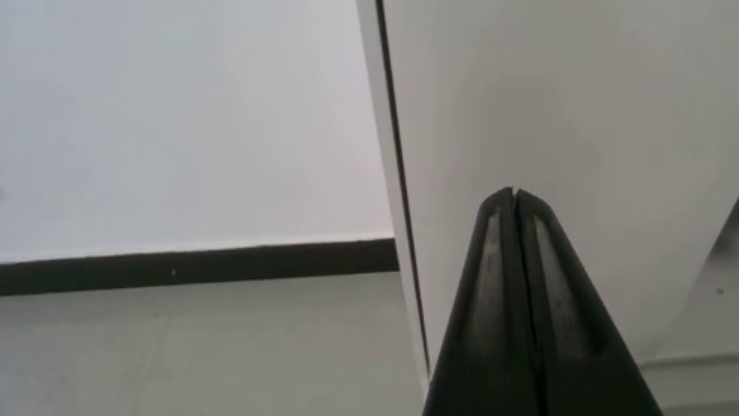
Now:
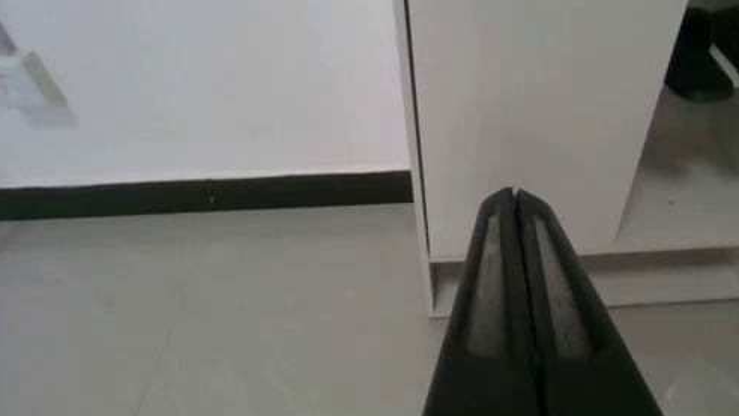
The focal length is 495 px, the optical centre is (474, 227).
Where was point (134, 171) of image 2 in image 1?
[81, 245]
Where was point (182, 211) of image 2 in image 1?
[141, 285]
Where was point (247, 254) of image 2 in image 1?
[214, 341]
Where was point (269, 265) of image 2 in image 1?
[240, 355]
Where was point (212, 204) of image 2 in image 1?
[176, 278]
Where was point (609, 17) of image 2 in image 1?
[676, 120]
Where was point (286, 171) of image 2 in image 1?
[259, 242]
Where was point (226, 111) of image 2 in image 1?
[183, 180]
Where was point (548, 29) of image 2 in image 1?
[590, 137]
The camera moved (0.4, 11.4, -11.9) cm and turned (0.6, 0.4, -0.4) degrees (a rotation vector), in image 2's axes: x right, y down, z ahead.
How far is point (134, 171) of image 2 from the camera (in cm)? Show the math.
In image 1: (81, 245)
Lens distortion: small
Corrected for the turn = (81, 245) rotated by (-0.6, -0.4, 0.4) degrees = (75, 248)
Parallax in y = 248 - 171 = 77 px
Pixels from centre = 248 - 227 = 21 px
Depth = (focal length * move down - pixels from centre * move ahead) / parallax = (495 * 11.4 - 21 * (-11.9)) / 77 = (5643 - (-249.9)) / 77 = 5892.9 / 77 = 76.5 cm
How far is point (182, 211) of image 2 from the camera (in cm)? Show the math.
In image 1: (141, 285)
Lens distortion: small
Corrected for the turn = (141, 285) rotated by (-0.6, -0.4, 0.4) degrees = (135, 288)
Parallax in y = 288 - 211 = 77 px
Pixels from centre = 288 - 227 = 61 px
Depth = (focal length * move down - pixels from centre * move ahead) / parallax = (495 * 11.4 - 61 * (-11.9)) / 77 = (5643 - (-725.9)) / 77 = 6368.9 / 77 = 82.7 cm
